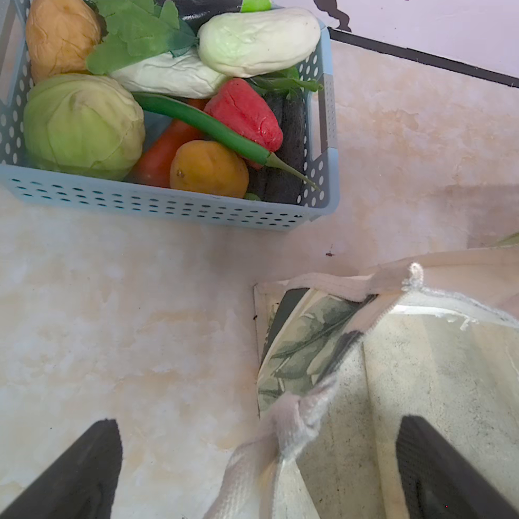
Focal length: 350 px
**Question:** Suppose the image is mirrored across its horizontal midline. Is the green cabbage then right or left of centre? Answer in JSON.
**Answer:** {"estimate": "left"}

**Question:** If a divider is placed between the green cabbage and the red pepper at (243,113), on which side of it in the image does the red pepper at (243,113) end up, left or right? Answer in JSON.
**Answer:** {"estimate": "right"}

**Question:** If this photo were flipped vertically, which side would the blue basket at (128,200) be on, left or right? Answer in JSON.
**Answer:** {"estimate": "left"}

